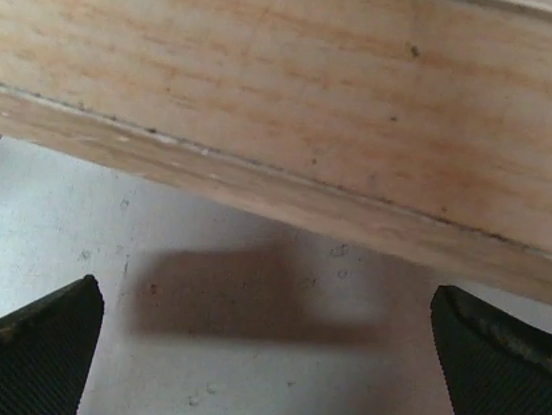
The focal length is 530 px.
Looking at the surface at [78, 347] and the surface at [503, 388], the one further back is the surface at [78, 347].
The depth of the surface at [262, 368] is 6.3 in.
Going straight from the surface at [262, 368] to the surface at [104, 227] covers 2.8 in.
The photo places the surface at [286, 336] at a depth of 6.5 in.
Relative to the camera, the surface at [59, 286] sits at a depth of 6.6 in.
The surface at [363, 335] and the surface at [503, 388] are 2.6 in apart.
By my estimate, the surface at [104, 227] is 7.0 in from the camera.
